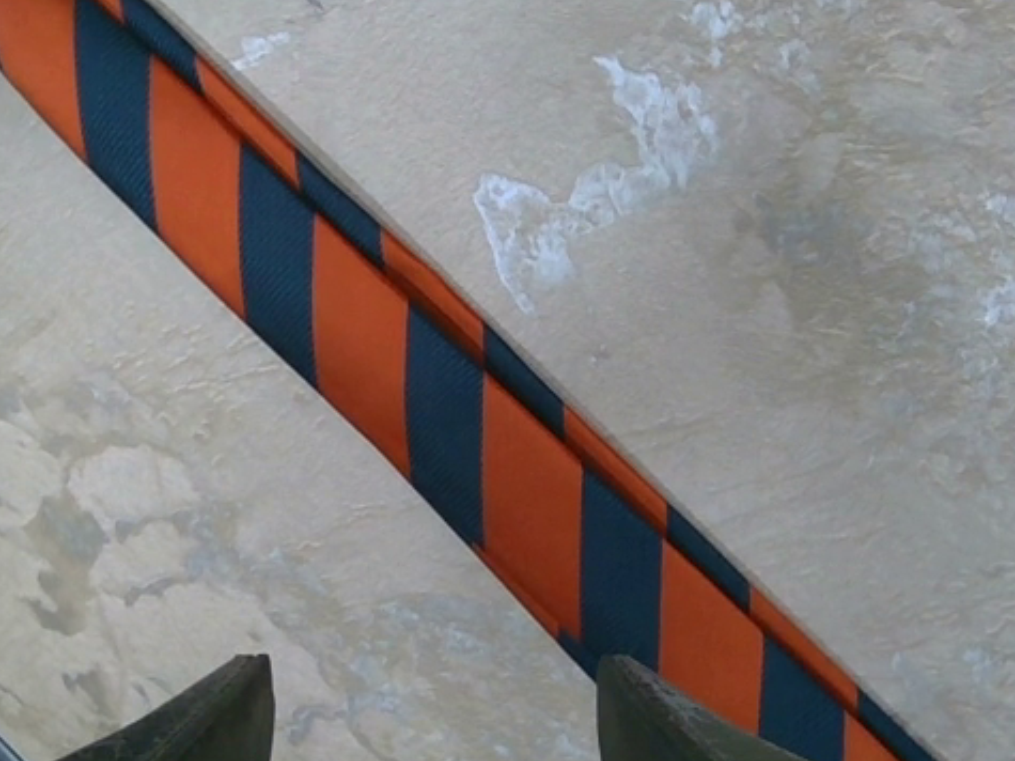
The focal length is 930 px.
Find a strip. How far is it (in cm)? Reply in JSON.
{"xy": [255, 216], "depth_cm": 22.4}
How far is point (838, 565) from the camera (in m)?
0.214
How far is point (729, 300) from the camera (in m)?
0.206
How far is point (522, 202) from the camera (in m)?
0.215
